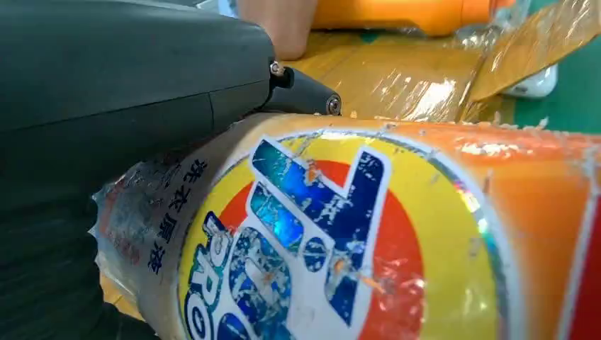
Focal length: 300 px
- camera range to pixel (558, 86): 23.1 cm.
- d(pixel (558, 86), pixel (583, 127)): 5.6 cm.
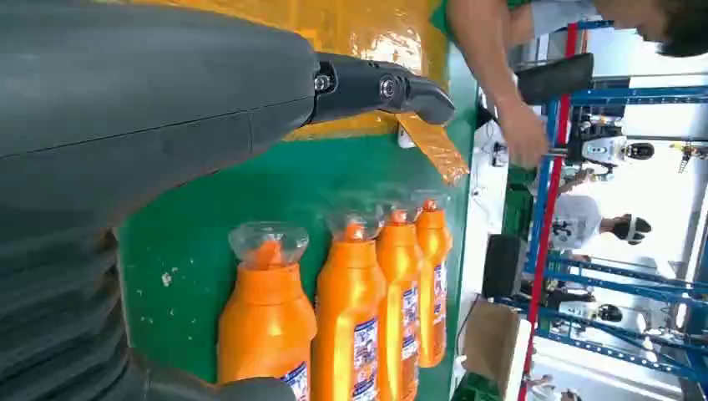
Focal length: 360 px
- camera range to pixel (325, 210): 38.1 cm.
- d(pixel (280, 261), pixel (405, 195)): 32.0 cm.
